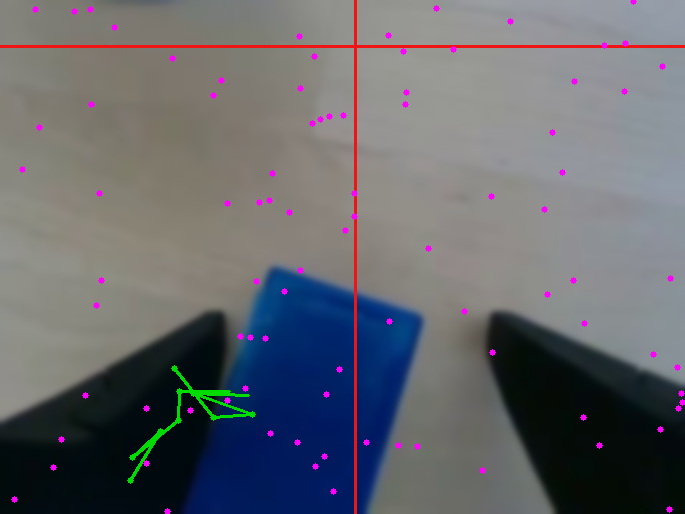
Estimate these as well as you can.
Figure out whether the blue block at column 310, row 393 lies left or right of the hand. left
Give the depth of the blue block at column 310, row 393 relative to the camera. 87 mm
